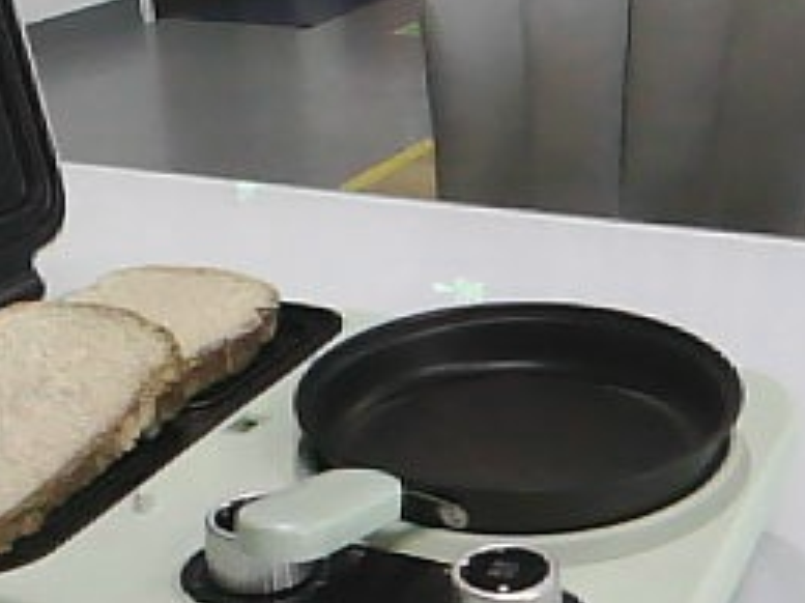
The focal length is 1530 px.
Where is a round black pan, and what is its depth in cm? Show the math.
Location: (526, 414)
Edges: (299, 418), (735, 418)
Span in the image = 735 - 299 = 436 px
Actual span ≈ 15.6 cm
Depth = focal length · actual span / span in the image = 1530 · 15.6 / 436 = 54.7 cm
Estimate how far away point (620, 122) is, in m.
1.87
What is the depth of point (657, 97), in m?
1.84
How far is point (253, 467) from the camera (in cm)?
54.9
